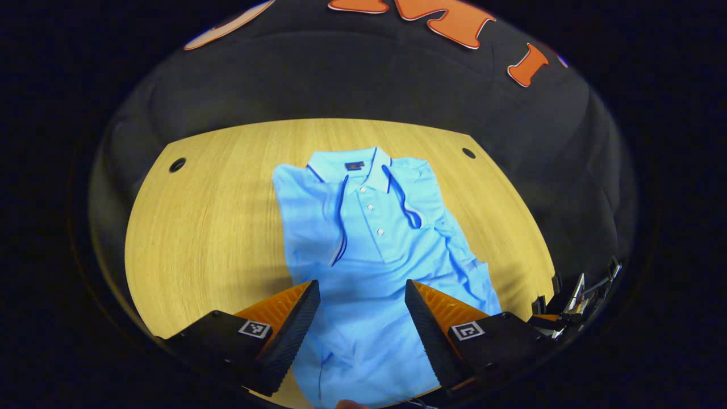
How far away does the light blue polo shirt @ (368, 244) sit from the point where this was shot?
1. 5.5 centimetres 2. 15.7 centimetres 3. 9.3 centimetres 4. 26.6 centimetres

4

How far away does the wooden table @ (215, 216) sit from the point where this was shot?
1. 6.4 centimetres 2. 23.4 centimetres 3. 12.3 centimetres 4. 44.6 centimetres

2

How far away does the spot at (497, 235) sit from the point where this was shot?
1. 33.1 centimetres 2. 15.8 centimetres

1

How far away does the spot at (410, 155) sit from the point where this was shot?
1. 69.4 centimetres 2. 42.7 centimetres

2

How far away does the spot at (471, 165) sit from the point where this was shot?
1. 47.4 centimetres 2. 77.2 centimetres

1

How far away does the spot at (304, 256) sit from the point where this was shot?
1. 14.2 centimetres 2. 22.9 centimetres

2

